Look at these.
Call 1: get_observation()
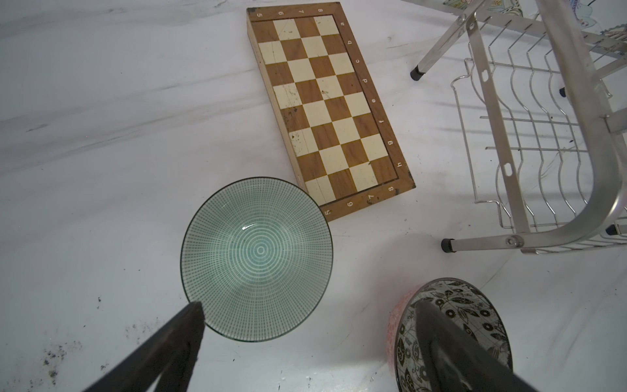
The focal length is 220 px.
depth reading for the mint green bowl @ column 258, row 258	8 inches
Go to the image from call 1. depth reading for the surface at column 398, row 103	12 inches
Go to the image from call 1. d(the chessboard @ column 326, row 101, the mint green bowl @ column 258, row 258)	7 inches
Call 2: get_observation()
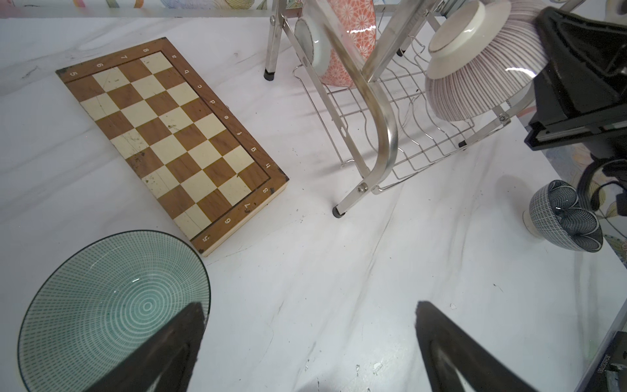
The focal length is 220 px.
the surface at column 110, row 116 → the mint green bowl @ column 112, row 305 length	7 inches
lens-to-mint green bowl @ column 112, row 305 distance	7 inches
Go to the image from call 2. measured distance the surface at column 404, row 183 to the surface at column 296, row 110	8 inches
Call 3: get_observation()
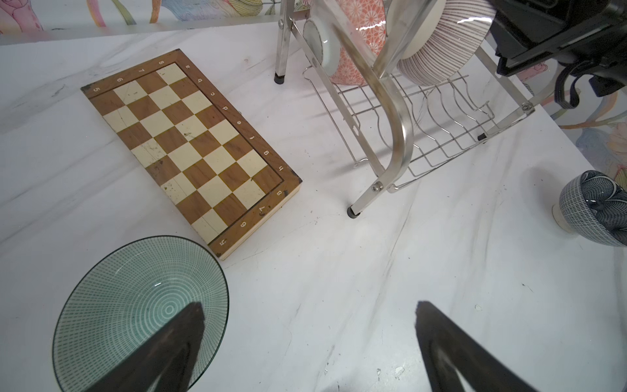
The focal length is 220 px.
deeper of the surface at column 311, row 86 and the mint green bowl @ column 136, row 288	the surface at column 311, row 86
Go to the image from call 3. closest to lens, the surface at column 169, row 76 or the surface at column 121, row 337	the surface at column 121, row 337
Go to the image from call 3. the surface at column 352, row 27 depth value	8 inches
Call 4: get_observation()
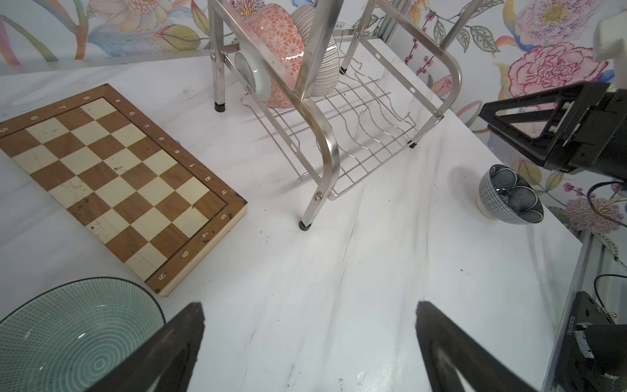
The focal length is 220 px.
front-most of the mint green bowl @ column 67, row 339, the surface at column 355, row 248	the mint green bowl @ column 67, row 339
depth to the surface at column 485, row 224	17 inches
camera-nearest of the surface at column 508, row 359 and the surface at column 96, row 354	the surface at column 96, row 354
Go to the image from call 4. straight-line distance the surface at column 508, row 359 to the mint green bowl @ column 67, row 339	20 inches
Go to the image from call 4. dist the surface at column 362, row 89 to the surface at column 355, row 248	14 inches
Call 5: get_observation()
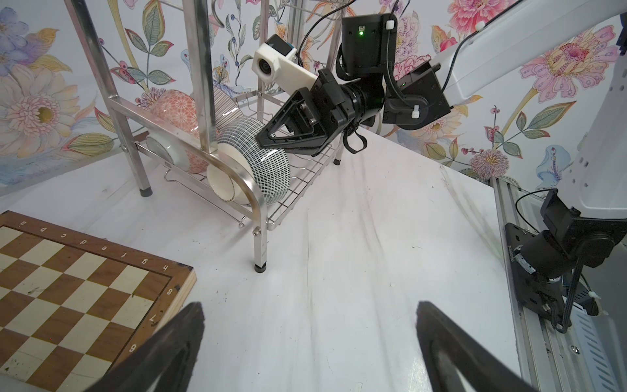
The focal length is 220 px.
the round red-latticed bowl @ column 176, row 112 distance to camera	11 inches
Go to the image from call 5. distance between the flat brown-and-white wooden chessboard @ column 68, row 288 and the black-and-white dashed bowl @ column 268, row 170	9 inches
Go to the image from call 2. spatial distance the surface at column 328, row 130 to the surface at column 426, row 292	10 inches
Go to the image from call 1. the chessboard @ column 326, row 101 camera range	10 inches
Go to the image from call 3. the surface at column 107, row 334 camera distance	7 inches
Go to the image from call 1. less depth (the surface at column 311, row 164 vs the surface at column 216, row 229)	the surface at column 216, row 229
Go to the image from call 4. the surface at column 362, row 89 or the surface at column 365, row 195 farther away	the surface at column 362, row 89
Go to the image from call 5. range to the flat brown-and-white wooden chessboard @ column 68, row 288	9 inches
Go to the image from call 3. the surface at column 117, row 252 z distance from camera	7 inches
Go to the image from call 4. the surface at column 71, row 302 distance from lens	7 inches
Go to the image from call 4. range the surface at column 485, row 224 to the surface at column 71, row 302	23 inches
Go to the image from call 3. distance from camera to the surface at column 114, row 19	13 inches
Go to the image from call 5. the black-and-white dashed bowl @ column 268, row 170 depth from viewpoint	10 inches
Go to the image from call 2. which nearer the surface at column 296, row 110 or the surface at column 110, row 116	the surface at column 110, row 116
